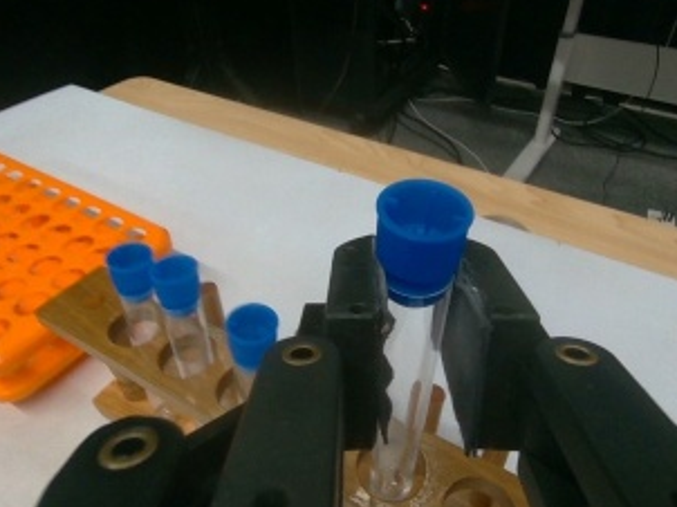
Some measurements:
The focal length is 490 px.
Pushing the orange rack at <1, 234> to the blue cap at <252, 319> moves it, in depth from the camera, closer
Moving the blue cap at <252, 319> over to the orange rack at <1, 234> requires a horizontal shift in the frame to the left.
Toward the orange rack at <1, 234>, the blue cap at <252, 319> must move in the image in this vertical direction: up.
